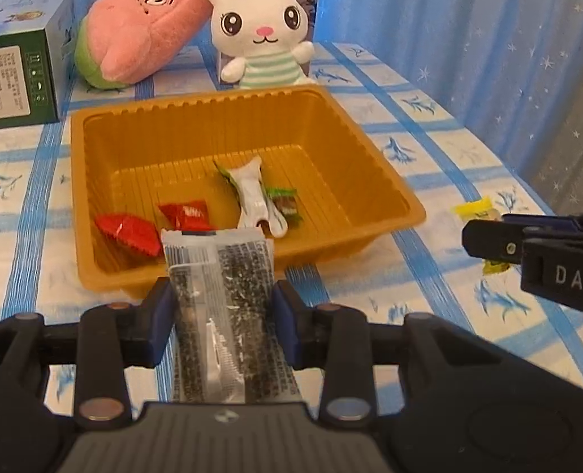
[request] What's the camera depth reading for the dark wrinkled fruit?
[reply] I don't see a dark wrinkled fruit.
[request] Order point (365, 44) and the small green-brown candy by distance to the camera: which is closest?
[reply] It looks like the small green-brown candy is nearer.
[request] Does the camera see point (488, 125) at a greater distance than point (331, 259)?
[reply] Yep.
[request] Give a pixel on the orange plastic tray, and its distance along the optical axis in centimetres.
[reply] (384, 174), 37.1 centimeters
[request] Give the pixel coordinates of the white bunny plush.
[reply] (262, 26)
